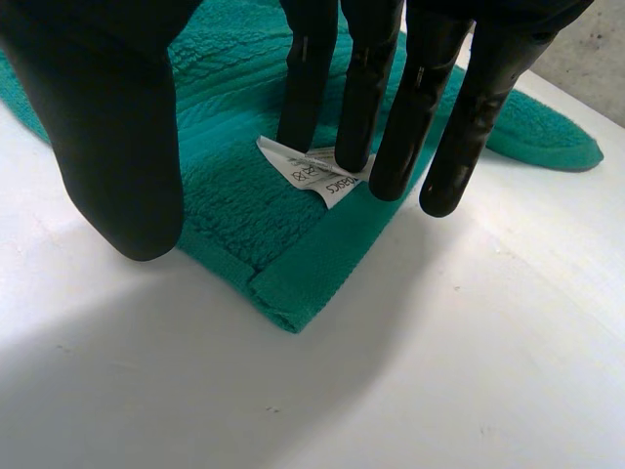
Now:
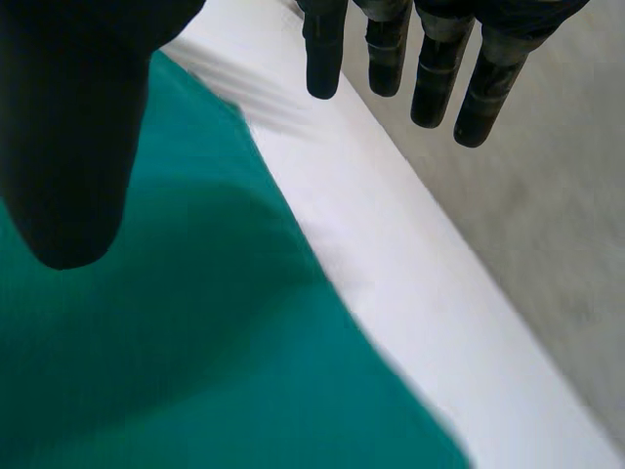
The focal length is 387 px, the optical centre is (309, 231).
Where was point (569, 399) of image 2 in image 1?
[605, 123]
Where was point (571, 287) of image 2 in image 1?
[581, 22]
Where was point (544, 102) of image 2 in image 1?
out of view
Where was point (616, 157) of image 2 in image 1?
out of view
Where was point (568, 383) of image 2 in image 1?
[603, 113]
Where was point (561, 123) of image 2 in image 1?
out of view
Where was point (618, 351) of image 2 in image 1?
out of view
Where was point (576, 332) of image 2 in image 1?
[597, 63]
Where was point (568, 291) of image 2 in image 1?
[580, 27]
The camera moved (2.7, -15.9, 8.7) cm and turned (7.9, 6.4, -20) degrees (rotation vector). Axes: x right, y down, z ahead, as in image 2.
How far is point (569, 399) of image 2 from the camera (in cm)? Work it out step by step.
In image 1: (605, 123)
Lens distortion: small
With the camera's turn undone = (605, 123) rotated by (-7.9, -6.4, 20) degrees = (548, 274)
Disparity in y = 274 - 399 = -125 px
Pixels from centre = 274 - 231 = 43 px
Depth = (focal length * move down - pixels from centre * move ahead) / disparity = (387 * (-15.9) - 43 * 8.7) / (-125) = (-6153.3 - 374.1) / (-125) = -6527.4 / (-125) = 52.2 cm
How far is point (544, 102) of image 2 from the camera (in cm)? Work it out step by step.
In image 1: out of view, so can't triangulate
Depth: about 55.3 cm
